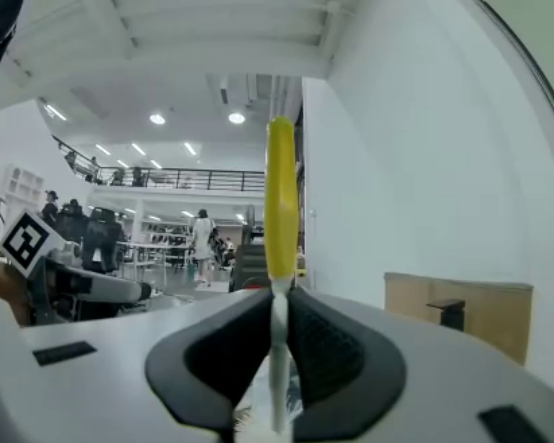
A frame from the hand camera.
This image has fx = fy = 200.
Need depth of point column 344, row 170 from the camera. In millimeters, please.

about 1380mm

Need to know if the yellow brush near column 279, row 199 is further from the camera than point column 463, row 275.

no

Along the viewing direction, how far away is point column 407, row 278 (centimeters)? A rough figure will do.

about 69cm

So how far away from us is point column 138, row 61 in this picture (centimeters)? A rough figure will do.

about 138cm

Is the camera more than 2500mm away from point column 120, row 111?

yes

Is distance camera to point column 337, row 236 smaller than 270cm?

yes

